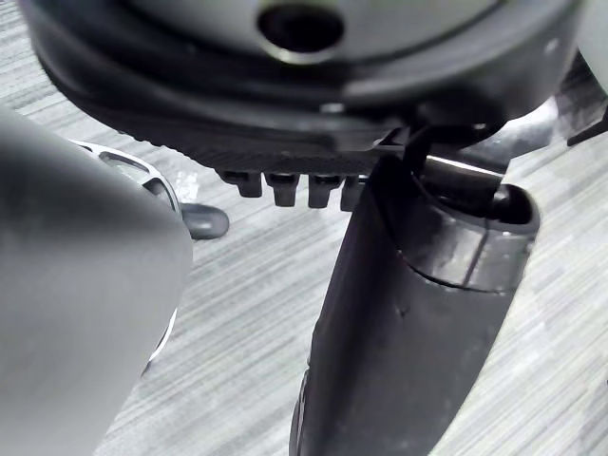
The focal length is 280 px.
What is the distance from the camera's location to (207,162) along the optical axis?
0.272ft

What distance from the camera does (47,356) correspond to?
130 millimetres

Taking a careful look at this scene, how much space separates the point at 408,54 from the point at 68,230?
0.542 feet

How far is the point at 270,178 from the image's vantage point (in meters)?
0.114

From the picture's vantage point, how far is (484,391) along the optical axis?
81.1 cm

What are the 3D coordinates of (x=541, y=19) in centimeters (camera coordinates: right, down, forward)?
(3.0, -3.0, 3.7)

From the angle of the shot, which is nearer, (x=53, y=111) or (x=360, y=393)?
(x=360, y=393)

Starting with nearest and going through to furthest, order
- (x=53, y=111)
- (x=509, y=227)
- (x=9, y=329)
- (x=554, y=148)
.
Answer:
(x=509, y=227) < (x=9, y=329) < (x=53, y=111) < (x=554, y=148)

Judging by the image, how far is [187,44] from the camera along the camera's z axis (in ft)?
0.137

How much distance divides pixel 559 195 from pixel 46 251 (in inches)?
41.84

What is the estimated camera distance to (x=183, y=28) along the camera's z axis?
0.131ft

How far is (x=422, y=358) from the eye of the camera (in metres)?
0.058

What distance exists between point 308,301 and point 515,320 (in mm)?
609

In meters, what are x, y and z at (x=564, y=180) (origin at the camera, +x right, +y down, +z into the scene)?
(0.705, -0.175, 0.803)

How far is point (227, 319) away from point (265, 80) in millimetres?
629

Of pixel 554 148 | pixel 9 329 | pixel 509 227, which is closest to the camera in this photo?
pixel 509 227

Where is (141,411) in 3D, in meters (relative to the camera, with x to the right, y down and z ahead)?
(-0.364, 0.351, 0.587)

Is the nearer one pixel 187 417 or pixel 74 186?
pixel 74 186

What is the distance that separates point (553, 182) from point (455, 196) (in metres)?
0.985

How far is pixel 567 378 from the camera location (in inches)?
35.07

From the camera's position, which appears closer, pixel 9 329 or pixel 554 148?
pixel 9 329

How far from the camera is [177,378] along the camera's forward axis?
0.598m
